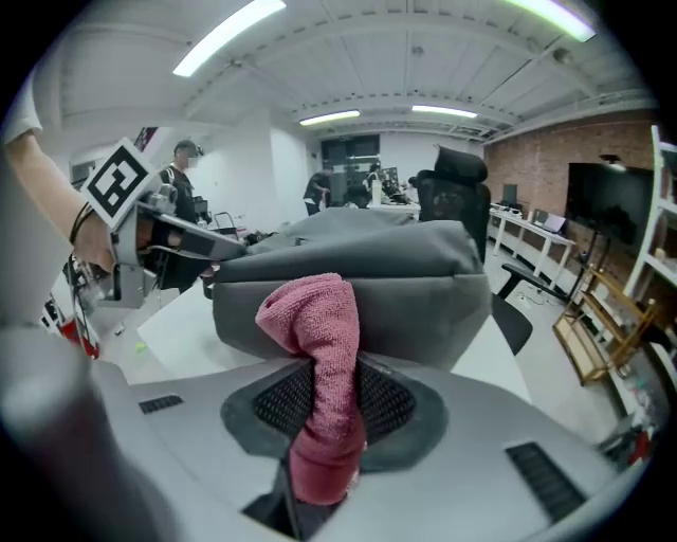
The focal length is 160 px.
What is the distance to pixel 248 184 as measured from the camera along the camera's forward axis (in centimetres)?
292.4

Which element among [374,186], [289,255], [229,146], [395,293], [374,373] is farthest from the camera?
[229,146]

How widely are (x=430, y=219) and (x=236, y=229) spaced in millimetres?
3159

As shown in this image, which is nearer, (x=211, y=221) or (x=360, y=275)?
(x=360, y=275)

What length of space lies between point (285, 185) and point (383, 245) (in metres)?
3.753

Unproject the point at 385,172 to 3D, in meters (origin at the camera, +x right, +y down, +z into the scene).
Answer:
(0.541, -1.159, 1.567)

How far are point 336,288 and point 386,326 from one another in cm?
4.4

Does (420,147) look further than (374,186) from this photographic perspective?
Yes

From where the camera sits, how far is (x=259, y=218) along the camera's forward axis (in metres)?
3.206

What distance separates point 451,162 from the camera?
0.533m

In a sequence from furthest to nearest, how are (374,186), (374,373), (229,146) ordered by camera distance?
(229,146) > (374,186) > (374,373)

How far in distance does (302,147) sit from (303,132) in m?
0.441

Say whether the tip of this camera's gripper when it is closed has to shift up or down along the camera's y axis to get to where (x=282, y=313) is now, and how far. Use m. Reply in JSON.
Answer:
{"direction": "up", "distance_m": 0.030}

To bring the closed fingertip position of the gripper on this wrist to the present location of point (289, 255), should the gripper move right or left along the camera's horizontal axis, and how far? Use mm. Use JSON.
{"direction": "left", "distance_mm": 31}

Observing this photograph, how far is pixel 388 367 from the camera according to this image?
0.237 feet

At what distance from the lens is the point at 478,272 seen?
3.66 inches

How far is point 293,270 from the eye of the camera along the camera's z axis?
0.405 feet

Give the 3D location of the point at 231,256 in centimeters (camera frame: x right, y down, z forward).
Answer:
(-12.4, -2.2, 16.7)

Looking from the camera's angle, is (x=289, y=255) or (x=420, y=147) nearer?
(x=289, y=255)

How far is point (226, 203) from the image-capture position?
10.644 ft

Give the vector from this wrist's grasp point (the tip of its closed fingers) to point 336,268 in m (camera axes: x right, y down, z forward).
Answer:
(0.007, -0.058, 0.007)

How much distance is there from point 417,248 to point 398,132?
5.436 m

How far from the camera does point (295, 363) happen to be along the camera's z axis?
0.271ft

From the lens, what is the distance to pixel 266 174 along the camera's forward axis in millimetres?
2742

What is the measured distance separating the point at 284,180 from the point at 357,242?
3731 millimetres

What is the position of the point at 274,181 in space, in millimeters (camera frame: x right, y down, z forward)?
(-1235, -1862, 2783)

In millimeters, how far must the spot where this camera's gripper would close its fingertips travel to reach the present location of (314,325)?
30
